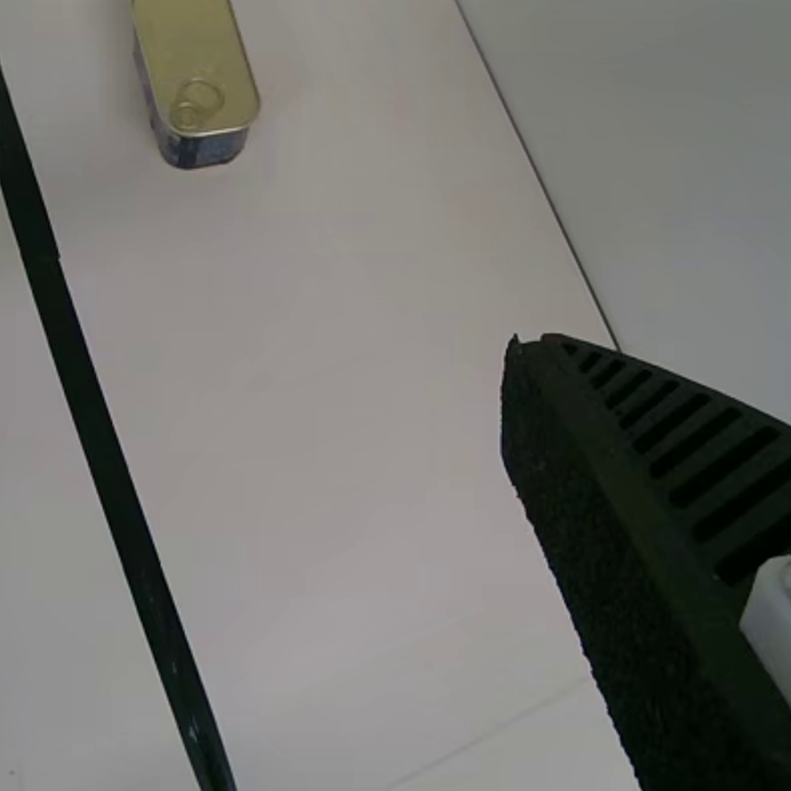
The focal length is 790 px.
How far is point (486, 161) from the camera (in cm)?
50.5
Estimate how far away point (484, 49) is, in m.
0.529
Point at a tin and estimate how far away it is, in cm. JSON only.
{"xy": [193, 57], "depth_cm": 43.0}
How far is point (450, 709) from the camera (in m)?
0.401
